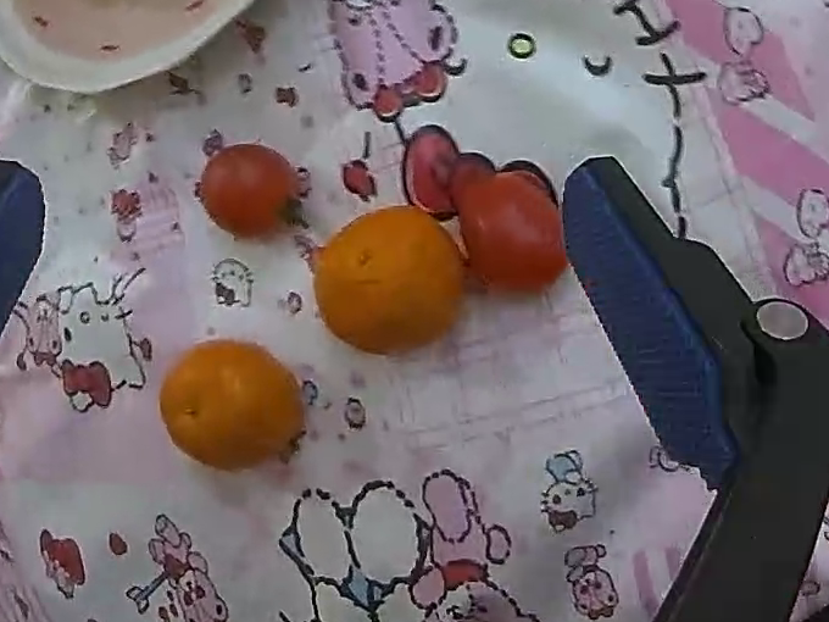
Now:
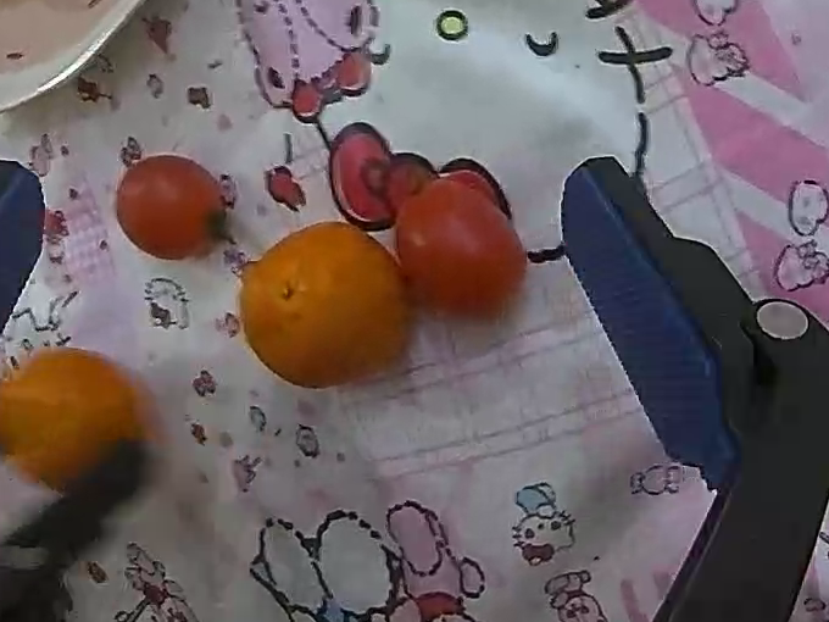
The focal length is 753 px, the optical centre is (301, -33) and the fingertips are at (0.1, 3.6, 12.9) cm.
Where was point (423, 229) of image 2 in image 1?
[484, 217]
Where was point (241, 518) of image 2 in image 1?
[279, 489]
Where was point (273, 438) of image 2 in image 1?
[322, 411]
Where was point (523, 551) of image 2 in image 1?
[549, 518]
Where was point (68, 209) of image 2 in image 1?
[145, 191]
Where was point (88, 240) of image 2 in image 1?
[160, 222]
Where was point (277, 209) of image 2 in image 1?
[349, 198]
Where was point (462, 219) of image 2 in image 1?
[518, 210]
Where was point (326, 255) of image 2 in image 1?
[392, 238]
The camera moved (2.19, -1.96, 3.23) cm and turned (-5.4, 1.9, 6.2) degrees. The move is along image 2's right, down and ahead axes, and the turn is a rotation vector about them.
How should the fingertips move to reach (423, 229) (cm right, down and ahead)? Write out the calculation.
Same point in image 1: (484, 217)
Lens distortion: noticeable, but triangulation still works here
Corrected for the turn = (484, 217) rotated by (5.4, -1.9, -6.2) degrees = (475, 120)
Shift in y = 120 − 229 = -109 px
Pixels from centre = 120 − (-33) = 153 px
Depth = (focal length × move down − pixels from centre × move ahead) / shift = (753 × (-1.96) − 153 × 3.23) / (-109) = (-1475.88 − 494.19) / (-109) = -1970.07 / (-109) = 18.1 cm
Right of the camera ≈ 3.1 cm
Down from the camera ≈ 6.7 cm
Offset = (right, down, depth) − fingertips = (3.1, 6.7, 18.1) − (0.1, 3.6, 12.9) = (3.0, 3.1, 5.2) cm
Is that point where the fingertips would close? no
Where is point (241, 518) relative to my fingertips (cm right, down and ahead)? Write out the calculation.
Same point in image 1: (279, 489)
Lens distortion: too large to triangulate
Depth ≈ 18.9 cm
Right of the camera ≈ -1.9 cm
Down from the camera ≈ 17.3 cm
Offset = (right, down, depth) − fingertips = (-1.9, 17.3, 18.9) − (0.1, 3.6, 12.9) = (-2.0, 13.7, 6.0) cm
Is that point where the fingertips would close? no
